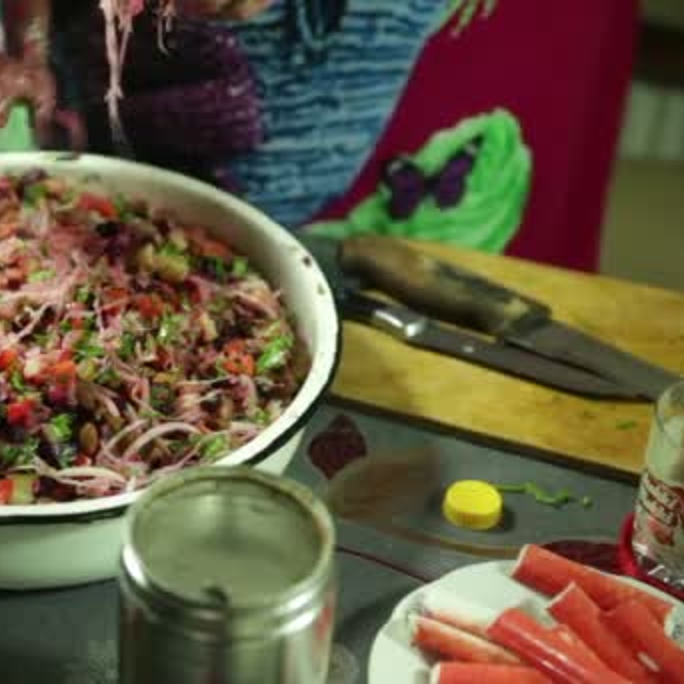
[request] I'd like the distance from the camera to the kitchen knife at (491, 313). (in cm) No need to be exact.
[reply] 126
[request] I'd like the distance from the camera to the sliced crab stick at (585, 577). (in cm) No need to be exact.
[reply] 105
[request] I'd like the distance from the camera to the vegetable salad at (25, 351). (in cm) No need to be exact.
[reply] 113
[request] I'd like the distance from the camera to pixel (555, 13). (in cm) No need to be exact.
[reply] 155
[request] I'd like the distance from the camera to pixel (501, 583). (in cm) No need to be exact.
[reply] 107
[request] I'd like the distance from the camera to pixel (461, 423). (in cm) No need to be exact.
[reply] 121
